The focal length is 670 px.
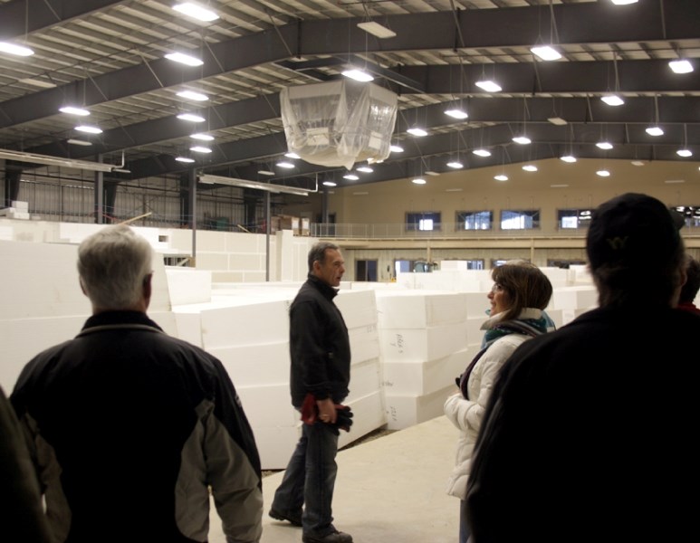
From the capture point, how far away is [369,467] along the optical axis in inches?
195

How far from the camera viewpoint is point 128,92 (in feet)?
45.4

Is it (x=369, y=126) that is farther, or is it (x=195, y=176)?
(x=195, y=176)

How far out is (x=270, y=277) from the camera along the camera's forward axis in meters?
25.8

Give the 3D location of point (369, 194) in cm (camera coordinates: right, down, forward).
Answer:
(101, -391, 3384)

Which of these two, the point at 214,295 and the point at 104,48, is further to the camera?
the point at 104,48

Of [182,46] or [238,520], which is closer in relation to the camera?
[238,520]

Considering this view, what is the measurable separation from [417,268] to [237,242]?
22.5 ft

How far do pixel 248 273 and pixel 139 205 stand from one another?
6.92m

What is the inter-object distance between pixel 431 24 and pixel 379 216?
23.1 metres

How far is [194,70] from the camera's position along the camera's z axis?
12.6 meters

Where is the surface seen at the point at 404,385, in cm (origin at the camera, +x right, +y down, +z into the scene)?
(56, 118, 691)

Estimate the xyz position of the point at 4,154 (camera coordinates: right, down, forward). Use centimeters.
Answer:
(-761, -259, 1478)

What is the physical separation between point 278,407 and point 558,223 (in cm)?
2651

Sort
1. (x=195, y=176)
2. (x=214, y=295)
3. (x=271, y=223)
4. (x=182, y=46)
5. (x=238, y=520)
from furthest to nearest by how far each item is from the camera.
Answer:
1. (x=271, y=223)
2. (x=195, y=176)
3. (x=182, y=46)
4. (x=214, y=295)
5. (x=238, y=520)

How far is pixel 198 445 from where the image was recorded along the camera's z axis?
63.6 inches

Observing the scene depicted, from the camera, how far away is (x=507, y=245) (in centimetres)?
2880

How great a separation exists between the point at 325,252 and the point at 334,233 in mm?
28716

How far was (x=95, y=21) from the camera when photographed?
11.8 meters

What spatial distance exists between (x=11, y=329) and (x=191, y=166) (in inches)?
838

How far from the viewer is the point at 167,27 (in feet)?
39.6

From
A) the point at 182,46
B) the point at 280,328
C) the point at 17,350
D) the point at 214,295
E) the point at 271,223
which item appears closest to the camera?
the point at 17,350

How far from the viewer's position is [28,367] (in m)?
1.61
